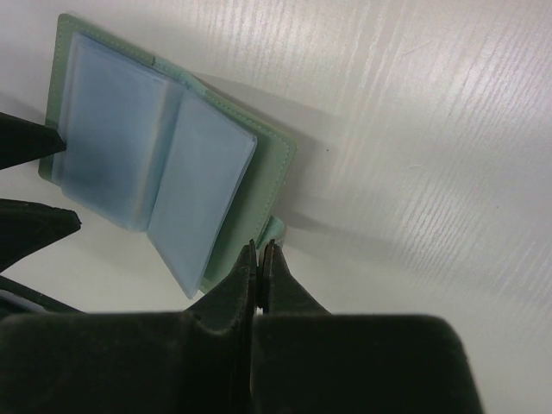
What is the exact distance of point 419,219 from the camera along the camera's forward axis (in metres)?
0.18

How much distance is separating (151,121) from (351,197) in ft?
0.38

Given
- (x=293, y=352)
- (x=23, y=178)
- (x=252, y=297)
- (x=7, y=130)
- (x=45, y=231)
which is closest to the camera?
(x=293, y=352)

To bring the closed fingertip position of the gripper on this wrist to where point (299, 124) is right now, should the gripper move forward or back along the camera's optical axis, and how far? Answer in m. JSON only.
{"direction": "forward", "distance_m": 0.029}

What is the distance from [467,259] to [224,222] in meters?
0.13

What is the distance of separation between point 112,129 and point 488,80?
0.19 m

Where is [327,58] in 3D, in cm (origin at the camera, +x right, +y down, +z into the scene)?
(2.4, -7.4, 16.5)

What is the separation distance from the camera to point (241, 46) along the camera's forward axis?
0.564 ft

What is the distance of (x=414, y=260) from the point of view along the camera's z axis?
18.7 centimetres

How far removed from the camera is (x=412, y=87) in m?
0.16

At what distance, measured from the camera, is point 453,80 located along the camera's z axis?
156 mm

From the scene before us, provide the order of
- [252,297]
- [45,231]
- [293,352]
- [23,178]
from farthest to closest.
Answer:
[23,178] → [45,231] → [252,297] → [293,352]

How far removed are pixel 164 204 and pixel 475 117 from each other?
0.544 ft

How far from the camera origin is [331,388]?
30mm

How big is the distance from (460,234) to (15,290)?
0.33 metres

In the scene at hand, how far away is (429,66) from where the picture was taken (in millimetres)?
156

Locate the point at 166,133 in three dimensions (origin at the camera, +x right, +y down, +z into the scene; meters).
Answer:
(-0.061, -0.041, 0.182)

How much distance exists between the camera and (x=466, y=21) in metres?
0.15

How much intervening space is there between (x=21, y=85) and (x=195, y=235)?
15.4cm

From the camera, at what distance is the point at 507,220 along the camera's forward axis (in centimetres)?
16.9

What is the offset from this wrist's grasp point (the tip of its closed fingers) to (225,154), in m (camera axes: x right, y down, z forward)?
(-0.018, -0.044, 0.004)

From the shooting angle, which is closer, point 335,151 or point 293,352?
point 293,352

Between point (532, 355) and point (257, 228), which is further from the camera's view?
point (532, 355)

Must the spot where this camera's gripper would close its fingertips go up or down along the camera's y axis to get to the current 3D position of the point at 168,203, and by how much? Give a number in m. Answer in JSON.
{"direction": "up", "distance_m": 0.023}

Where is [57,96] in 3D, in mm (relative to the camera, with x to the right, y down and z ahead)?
(-129, -66, 196)

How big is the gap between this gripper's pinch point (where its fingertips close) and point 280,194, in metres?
0.05
